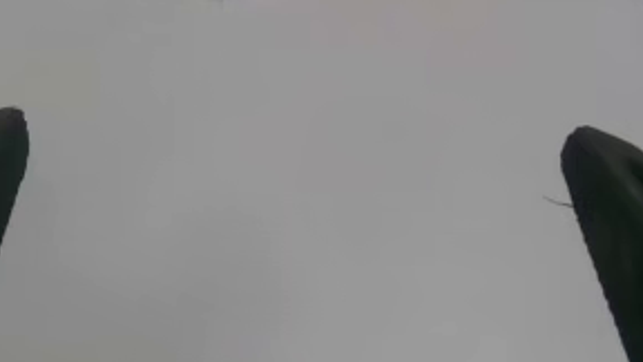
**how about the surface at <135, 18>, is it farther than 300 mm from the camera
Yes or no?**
yes

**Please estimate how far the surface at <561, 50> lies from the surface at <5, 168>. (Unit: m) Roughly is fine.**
The distance is about 0.40 m.

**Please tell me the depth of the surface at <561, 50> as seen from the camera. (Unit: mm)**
Maybe 445 mm.

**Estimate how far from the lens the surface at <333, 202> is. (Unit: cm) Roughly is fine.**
About 33 cm from the camera.

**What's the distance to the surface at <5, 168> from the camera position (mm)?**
It's about 103 mm away.

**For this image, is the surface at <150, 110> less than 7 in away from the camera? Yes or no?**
no

